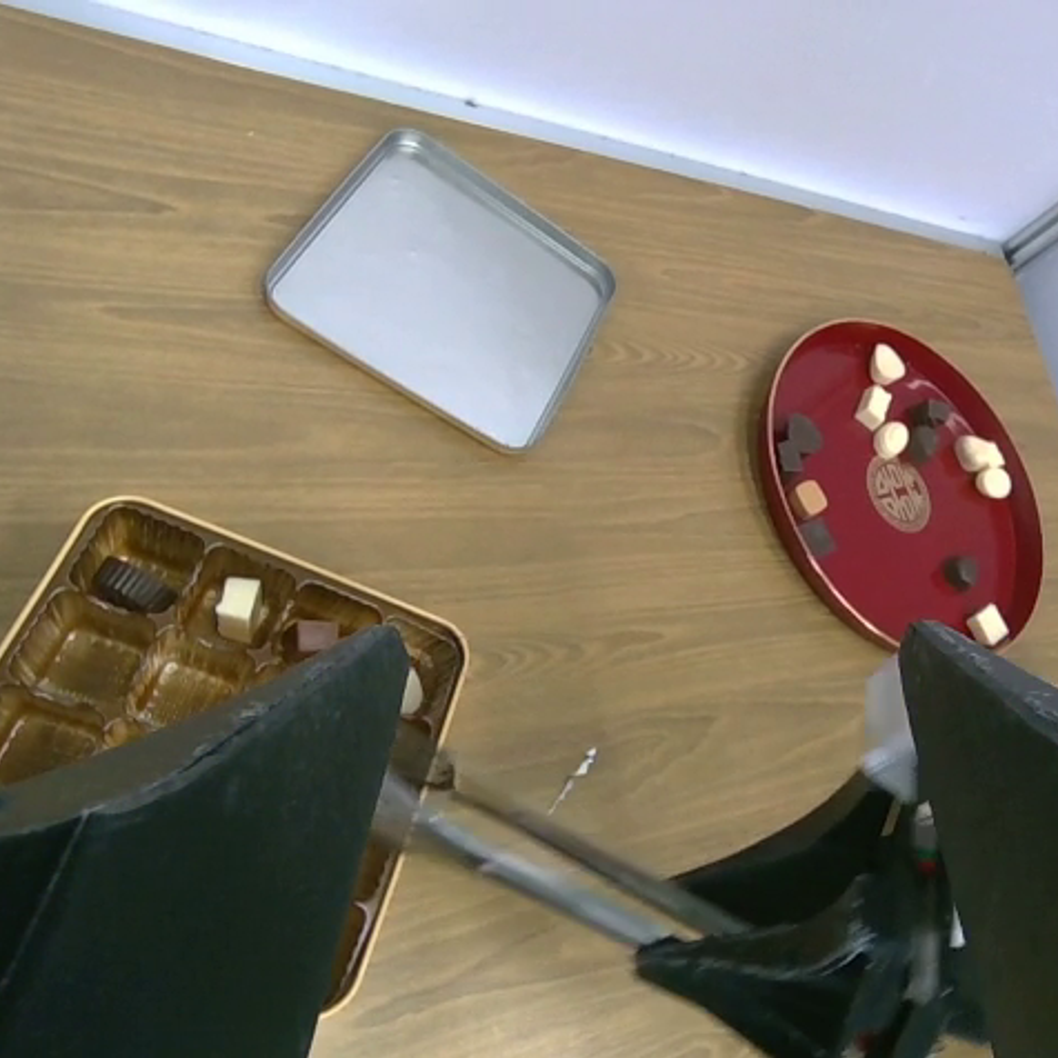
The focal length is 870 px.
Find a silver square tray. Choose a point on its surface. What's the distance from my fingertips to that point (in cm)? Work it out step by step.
Where the fingertips would meet: at (647, 643), depth ≈ 14.9 cm
Silver square tray: at (425, 272), depth ≈ 56.8 cm
Forward = object depth - fingertip depth = 56.8 - 14.9 = 41.9 cm
Right of the fingertips ≈ -15.1 cm
Down from the fingertips ≈ -19.3 cm
Total distance = √(forward² + right² + down²) = √(41.9² + (-15.1)² + (-19.3)²) = 48.5 cm
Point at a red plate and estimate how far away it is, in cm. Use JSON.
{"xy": [901, 516], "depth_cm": 71.3}
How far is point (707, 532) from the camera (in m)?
0.611
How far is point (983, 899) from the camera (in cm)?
11.3
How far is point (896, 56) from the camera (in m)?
0.706
